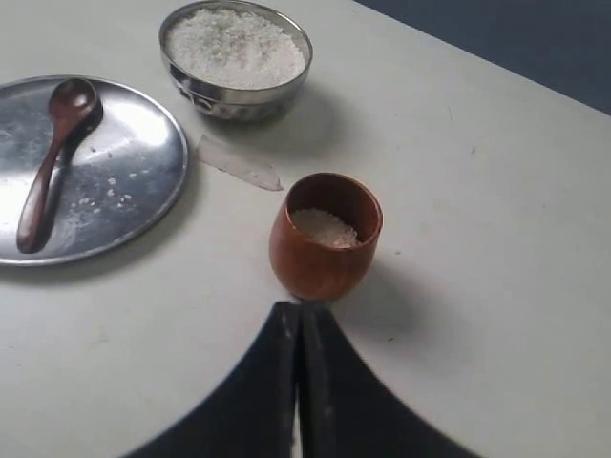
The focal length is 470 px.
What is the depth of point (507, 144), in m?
0.503
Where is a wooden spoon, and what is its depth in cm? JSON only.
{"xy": [73, 100], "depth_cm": 41.8}
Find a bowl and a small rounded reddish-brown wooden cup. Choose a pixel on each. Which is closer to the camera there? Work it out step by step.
Bowl: pixel (221, 102), depth ≈ 39.9 cm
Small rounded reddish-brown wooden cup: pixel (315, 271), depth ≈ 30.3 cm
Comparison: 30.3 < 39.9
Closer: small rounded reddish-brown wooden cup
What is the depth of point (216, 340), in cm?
31.9
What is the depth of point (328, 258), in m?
0.294
